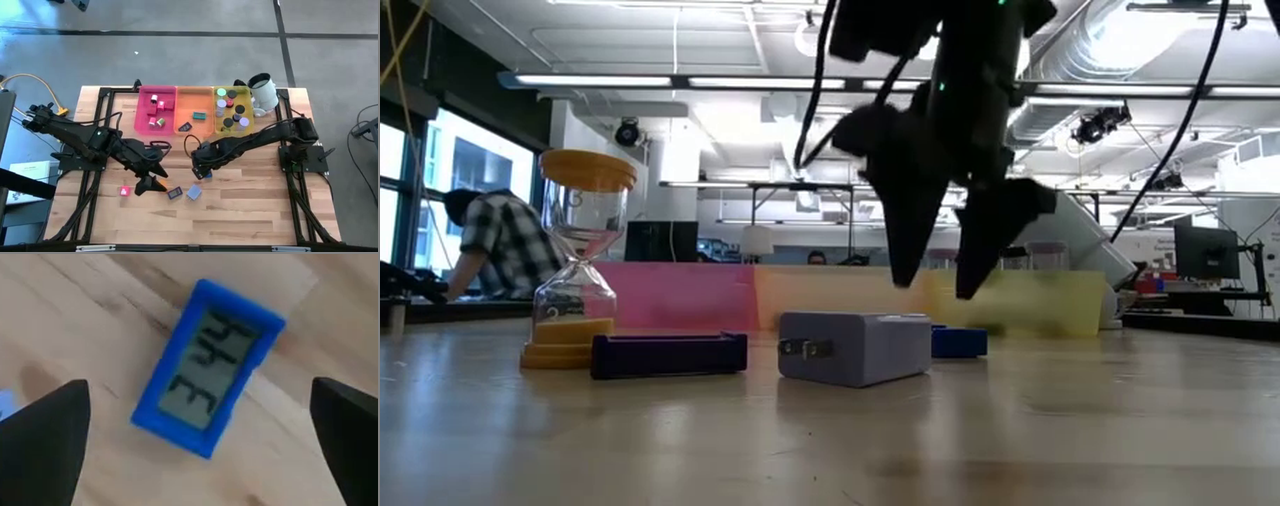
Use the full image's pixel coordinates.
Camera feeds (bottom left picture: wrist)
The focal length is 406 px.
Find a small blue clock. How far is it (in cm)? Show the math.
Location: (209, 370)
Edge pixels: (171, 442), (244, 296)
Span in the image = sqrt((244 - 171)^2 + (442 - 296)^2) = 163 px
Physical span ≈ 6.2 cm
Depth = focal length * physical span / span in the image = 406 * 6.2 / 163 = 15.4 cm
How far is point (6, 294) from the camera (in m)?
0.171
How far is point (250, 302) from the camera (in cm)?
14.7
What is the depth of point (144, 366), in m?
0.169
